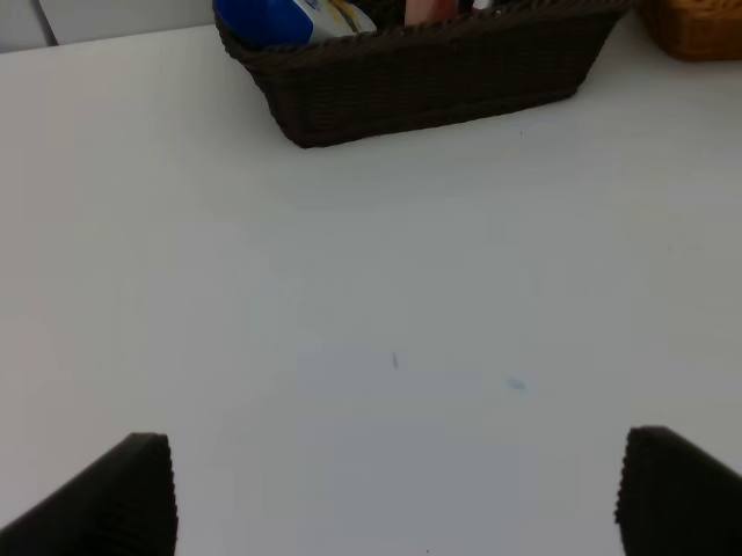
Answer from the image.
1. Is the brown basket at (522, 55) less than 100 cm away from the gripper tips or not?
yes
